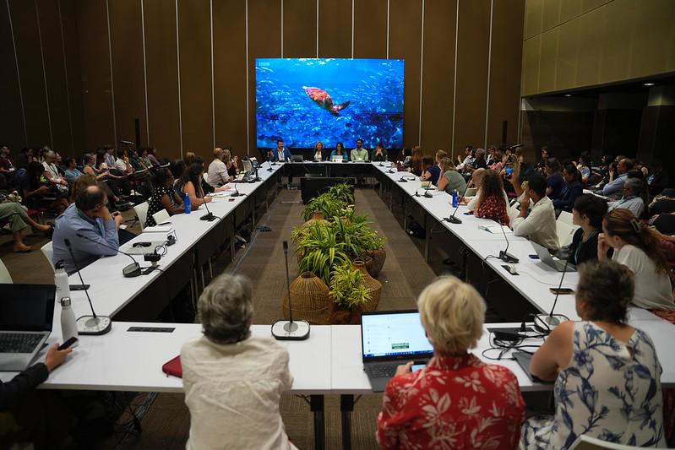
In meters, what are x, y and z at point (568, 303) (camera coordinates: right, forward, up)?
(1.21, 2.77, -0.41)

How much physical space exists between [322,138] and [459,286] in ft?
38.4

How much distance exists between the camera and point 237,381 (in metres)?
1.54

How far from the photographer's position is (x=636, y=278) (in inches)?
103

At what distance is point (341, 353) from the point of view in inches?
88.3

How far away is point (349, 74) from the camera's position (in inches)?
499

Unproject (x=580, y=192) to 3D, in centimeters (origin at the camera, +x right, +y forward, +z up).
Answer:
(293, 638, 39)

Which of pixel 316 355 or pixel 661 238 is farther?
pixel 661 238

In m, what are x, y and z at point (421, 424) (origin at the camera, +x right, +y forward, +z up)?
(0.22, 1.39, -0.53)

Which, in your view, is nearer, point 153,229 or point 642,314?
point 642,314

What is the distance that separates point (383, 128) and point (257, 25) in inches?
158

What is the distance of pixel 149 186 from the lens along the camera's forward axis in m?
8.81

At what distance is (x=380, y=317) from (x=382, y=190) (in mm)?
8838

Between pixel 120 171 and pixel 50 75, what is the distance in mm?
3889

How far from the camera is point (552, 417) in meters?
1.97

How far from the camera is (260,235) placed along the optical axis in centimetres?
725

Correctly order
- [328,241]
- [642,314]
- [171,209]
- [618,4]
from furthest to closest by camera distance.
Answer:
[618,4], [171,209], [328,241], [642,314]

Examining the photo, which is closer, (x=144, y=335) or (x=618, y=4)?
(x=144, y=335)

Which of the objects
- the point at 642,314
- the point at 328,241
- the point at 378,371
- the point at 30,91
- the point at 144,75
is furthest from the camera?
the point at 144,75

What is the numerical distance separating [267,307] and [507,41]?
36.9 feet

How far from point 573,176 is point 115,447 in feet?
18.8

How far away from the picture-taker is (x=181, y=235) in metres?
4.37

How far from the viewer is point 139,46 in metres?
13.0
